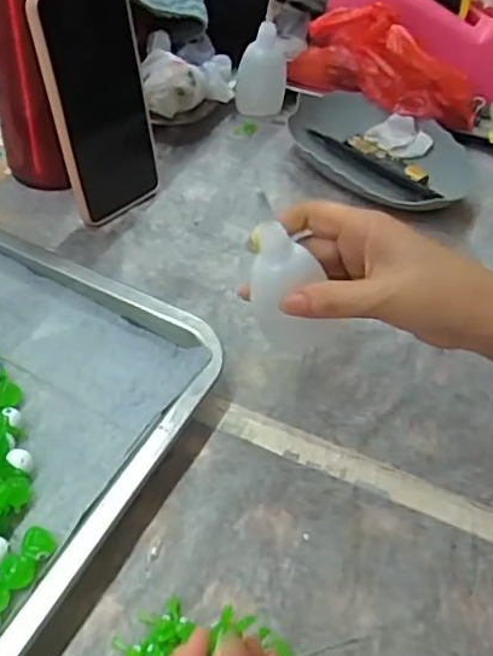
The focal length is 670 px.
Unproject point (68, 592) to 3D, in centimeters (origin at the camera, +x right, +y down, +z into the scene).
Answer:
(-8.4, 12.4, 31.2)

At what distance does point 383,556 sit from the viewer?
0.35m

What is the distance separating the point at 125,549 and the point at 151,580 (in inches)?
0.83

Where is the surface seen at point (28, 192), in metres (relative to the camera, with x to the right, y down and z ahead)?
(-0.173, -0.107, 0.520)

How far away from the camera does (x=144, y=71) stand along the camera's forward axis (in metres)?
0.55

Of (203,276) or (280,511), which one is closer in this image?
(280,511)

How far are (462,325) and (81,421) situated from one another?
8.39 inches

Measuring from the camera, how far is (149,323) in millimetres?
419

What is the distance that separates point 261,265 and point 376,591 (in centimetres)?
17.3

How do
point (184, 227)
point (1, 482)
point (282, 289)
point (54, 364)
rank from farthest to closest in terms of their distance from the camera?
point (184, 227), point (54, 364), point (282, 289), point (1, 482)

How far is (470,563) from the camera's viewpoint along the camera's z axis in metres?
0.35

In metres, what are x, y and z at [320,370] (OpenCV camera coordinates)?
(0.046, 0.027, 0.426)

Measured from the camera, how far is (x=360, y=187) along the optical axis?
0.54 meters

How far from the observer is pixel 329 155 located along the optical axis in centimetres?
57.0

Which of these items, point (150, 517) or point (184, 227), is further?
point (184, 227)

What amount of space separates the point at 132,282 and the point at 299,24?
363mm

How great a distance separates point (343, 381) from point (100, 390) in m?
0.15

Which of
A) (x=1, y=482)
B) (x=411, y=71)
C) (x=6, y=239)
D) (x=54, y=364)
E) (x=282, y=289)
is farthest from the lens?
(x=411, y=71)

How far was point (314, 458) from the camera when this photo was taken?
0.38 meters

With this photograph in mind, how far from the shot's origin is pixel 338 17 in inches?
22.83

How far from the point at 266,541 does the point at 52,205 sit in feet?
1.01

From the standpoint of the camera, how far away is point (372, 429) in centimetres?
39.9

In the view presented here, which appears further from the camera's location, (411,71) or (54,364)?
(411,71)
